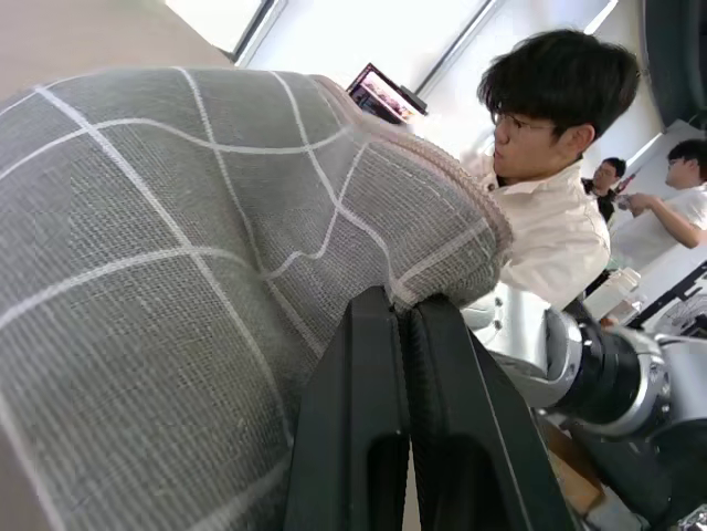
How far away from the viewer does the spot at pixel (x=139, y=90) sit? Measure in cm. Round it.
11

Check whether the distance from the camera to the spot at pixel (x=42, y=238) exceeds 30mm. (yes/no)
Yes.

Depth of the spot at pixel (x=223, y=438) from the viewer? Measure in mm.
69

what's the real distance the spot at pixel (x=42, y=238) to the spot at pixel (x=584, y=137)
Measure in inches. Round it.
34

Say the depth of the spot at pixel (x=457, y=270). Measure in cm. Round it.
9

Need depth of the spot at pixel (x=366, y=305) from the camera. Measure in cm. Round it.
8

